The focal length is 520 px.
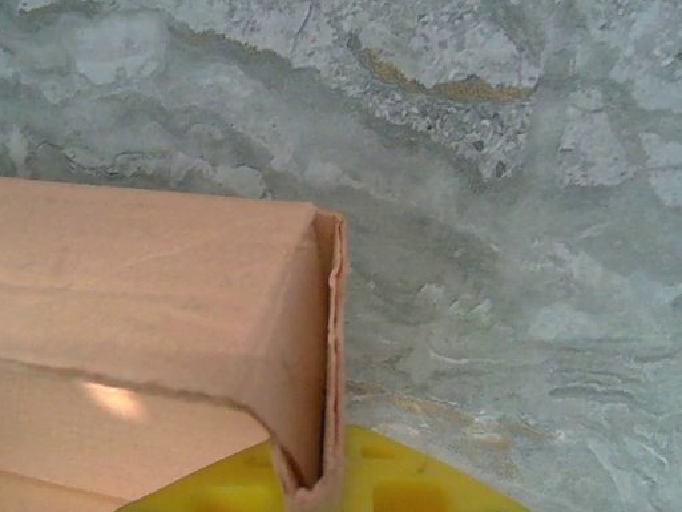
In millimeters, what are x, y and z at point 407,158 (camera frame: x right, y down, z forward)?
(14, -21, 115)

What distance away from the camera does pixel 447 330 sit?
0.121 m

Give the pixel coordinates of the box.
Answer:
(99,263)

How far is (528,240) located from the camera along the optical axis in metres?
0.114

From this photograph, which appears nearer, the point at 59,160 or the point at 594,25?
the point at 594,25

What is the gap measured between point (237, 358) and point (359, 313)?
0.199ft

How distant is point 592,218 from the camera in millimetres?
112

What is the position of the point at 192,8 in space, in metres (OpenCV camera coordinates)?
(-0.034, -0.056, 0.115)

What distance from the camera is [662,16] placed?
10.3 cm

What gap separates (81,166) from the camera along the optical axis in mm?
126

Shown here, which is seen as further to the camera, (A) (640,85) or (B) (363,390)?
(B) (363,390)

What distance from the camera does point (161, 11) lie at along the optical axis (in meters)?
0.116

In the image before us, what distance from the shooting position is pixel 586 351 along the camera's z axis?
0.117 meters

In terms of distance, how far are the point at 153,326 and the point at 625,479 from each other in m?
0.113

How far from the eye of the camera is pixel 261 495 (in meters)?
0.071

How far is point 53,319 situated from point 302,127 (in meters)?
0.068
